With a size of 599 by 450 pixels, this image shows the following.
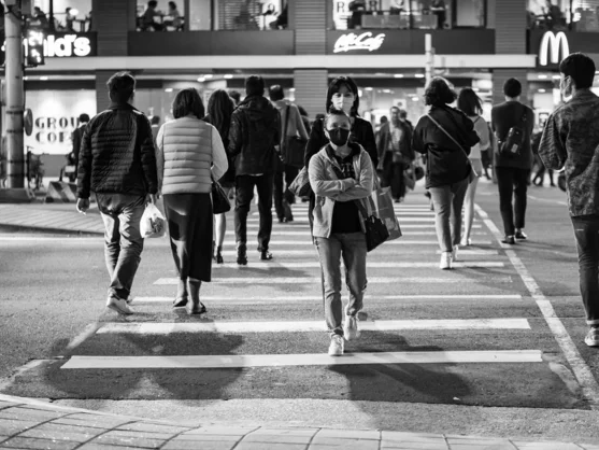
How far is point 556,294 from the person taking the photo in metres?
10.6

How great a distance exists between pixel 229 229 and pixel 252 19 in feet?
79.5

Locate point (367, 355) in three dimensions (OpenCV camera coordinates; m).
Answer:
(0.46, 0.90, 7.97)

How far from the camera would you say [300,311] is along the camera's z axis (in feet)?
32.3

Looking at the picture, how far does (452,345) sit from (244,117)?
5.37m

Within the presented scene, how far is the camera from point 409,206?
22980mm

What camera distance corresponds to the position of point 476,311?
9.71 meters

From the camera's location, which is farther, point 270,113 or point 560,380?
point 270,113

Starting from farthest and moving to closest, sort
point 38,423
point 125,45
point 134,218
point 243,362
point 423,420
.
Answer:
point 125,45
point 134,218
point 243,362
point 423,420
point 38,423

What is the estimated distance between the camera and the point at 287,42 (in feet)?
132

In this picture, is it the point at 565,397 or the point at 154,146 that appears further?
the point at 154,146

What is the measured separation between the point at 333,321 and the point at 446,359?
0.80 metres

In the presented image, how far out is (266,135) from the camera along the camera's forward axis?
13.1 metres

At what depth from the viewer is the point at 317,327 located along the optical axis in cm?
906

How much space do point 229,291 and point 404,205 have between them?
41.4 feet

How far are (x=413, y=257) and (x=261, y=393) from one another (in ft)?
22.9

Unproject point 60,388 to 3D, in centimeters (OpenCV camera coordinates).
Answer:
(-147, 100, 715)

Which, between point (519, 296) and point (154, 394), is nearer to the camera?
point (154, 394)

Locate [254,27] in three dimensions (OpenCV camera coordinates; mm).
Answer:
(-1580, -6903, 40704)

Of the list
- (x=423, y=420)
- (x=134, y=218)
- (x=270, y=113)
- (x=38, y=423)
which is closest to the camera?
(x=38, y=423)

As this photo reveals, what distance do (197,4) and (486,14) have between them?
10.2 metres

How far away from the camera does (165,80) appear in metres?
41.3

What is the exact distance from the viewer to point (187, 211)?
9.70 meters
